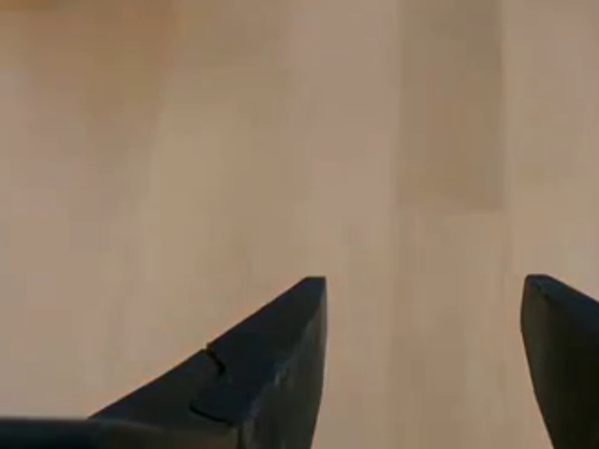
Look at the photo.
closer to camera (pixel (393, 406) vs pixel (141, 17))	pixel (393, 406)
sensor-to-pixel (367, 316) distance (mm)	217
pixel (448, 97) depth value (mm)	243
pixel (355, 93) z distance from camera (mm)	241
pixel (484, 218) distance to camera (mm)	231
